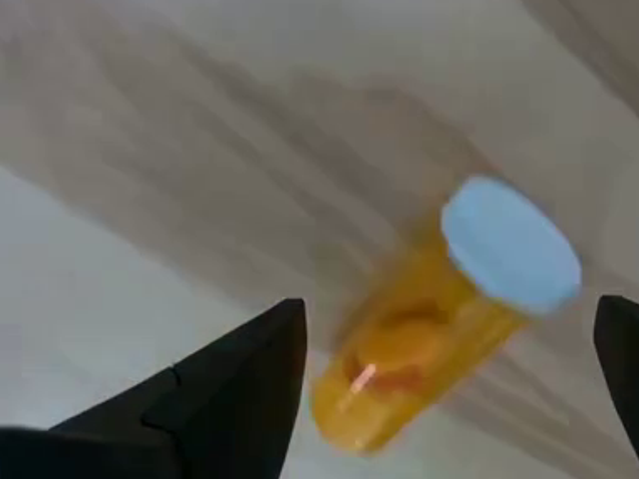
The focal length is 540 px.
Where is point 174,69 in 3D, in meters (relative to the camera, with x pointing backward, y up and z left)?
(-0.103, 0.031, 0.026)

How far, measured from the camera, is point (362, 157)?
104 millimetres

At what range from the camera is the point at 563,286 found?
0.105 m

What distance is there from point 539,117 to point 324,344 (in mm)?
72

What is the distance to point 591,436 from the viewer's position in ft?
0.429

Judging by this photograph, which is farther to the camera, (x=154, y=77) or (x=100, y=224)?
(x=100, y=224)

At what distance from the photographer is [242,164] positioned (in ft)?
0.362

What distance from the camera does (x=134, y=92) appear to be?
10.7cm

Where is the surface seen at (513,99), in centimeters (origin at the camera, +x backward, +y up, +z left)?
(-9.2, 2.5, -3.4)

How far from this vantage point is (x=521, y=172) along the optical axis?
9.9 centimetres

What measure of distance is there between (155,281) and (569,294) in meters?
0.093

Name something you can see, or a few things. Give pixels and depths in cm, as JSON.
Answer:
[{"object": "orange medicine bottle", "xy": [426, 324], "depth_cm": 10.9}]

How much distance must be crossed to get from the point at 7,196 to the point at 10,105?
0.022 m

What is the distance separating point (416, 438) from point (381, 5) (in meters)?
0.108

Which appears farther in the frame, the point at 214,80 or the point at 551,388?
the point at 551,388

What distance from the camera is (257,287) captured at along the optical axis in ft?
0.414

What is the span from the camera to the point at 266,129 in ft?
0.345
